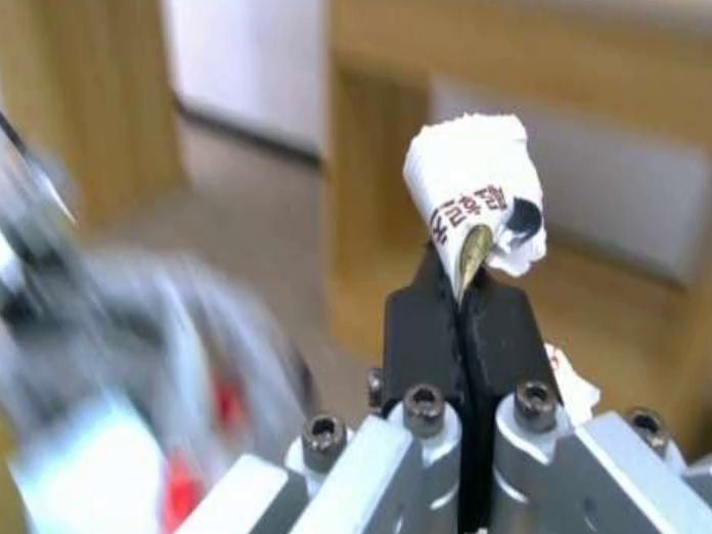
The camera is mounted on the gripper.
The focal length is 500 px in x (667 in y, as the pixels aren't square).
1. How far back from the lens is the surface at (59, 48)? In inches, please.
41 in
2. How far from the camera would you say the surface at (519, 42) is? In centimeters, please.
59 cm
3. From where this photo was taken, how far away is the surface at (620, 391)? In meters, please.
0.69 m
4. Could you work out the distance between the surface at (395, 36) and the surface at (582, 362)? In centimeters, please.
46 cm
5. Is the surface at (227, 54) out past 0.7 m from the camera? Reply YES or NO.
YES
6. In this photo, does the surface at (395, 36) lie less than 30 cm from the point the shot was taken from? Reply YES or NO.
NO
